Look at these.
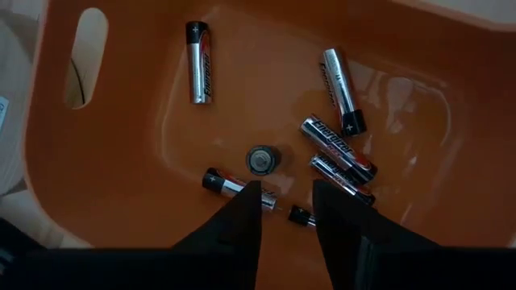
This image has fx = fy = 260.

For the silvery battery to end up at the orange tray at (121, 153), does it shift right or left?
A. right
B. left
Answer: B
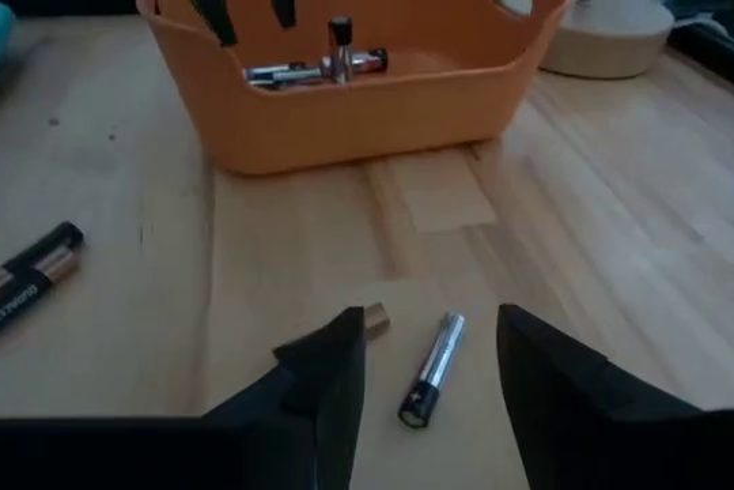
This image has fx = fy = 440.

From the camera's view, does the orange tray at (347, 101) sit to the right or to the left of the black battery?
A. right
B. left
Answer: A
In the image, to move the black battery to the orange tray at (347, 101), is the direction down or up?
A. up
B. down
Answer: A
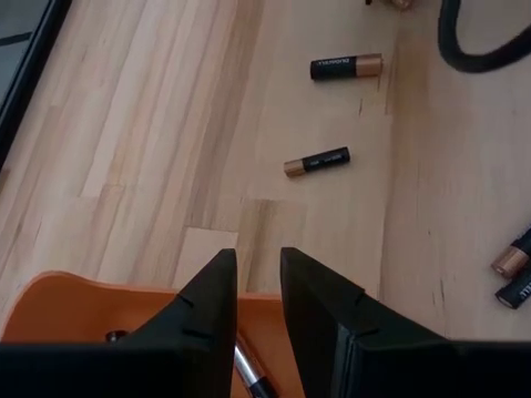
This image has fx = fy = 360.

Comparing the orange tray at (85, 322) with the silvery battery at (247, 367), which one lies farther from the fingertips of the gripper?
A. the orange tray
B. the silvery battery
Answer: A
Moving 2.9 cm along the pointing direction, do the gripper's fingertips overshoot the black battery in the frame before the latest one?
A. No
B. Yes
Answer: A
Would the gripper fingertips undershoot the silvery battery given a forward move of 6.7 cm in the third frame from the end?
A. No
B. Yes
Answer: A
